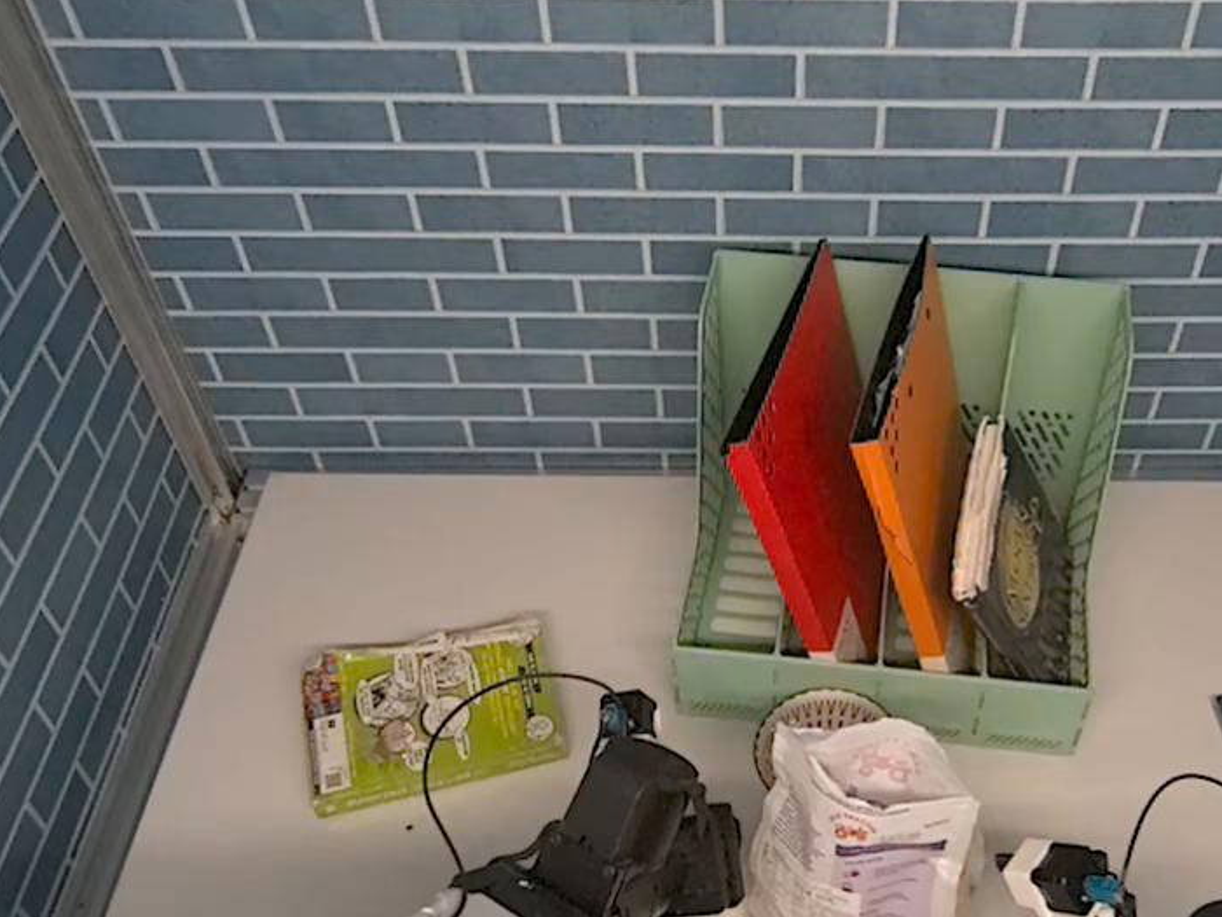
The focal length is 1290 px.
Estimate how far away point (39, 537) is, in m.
0.968
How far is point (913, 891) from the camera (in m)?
0.820
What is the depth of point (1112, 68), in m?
0.950
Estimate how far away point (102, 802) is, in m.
1.060
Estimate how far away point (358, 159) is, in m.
1.009
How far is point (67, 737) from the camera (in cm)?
101.5
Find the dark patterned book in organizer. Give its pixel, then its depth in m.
(1029, 624), 0.995 m
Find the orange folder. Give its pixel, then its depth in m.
(917, 470), 0.935 m
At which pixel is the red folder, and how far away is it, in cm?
(803, 479), 86.4 cm
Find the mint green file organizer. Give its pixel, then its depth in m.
(1051, 350), 1.050 m
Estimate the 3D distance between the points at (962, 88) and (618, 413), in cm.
43.4
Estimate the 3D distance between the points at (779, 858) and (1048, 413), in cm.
47.7
